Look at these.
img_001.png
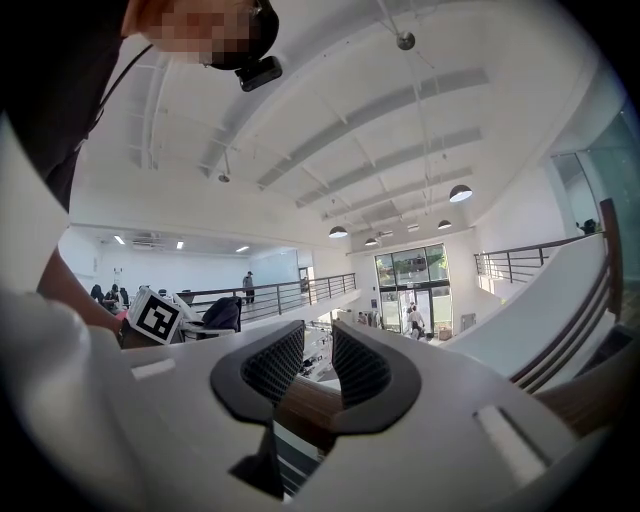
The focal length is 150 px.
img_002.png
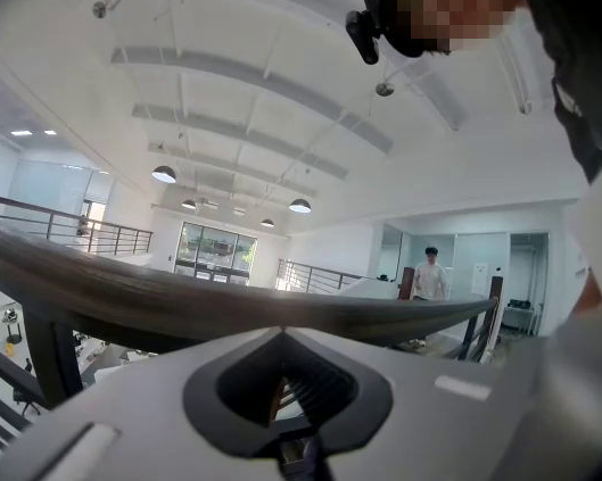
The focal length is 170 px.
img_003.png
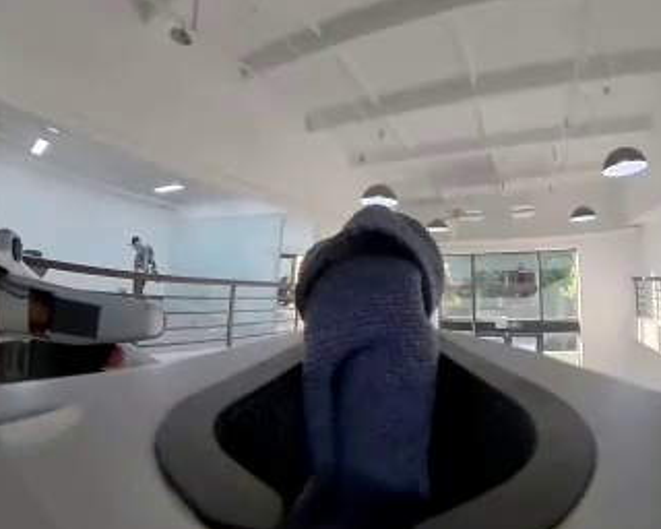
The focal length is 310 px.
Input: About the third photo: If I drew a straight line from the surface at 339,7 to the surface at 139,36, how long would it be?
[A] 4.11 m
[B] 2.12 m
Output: [B] 2.12 m
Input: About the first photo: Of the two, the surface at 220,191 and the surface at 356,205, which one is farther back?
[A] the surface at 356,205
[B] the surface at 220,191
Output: [A] the surface at 356,205
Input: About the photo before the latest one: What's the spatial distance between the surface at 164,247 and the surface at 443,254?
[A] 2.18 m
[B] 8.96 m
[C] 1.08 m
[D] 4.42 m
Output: [B] 8.96 m
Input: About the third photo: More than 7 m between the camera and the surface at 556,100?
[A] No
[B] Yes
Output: [A] No
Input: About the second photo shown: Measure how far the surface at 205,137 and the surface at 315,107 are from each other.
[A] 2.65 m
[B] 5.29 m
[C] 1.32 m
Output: [A] 2.65 m
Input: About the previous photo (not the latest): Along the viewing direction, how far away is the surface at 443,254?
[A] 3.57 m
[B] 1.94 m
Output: [A] 3.57 m
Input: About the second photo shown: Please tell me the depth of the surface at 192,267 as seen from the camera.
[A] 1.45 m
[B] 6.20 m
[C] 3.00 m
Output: [B] 6.20 m
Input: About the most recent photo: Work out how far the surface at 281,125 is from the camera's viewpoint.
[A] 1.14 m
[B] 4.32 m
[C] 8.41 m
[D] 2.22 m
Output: [B] 4.32 m
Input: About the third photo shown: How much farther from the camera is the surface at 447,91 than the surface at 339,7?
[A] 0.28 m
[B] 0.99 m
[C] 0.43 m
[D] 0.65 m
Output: [B] 0.99 m
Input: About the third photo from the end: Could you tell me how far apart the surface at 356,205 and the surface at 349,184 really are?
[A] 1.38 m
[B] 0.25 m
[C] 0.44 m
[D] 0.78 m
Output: [A] 1.38 m
